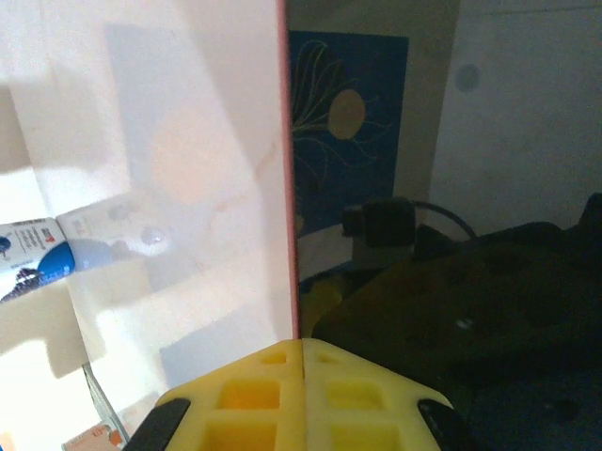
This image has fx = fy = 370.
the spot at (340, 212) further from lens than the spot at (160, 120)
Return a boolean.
false
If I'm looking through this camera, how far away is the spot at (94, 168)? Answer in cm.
22.6 cm
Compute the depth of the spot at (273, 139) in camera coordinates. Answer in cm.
9.6 cm
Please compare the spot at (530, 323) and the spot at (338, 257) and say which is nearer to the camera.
the spot at (530, 323)
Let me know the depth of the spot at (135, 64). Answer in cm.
14.3 cm
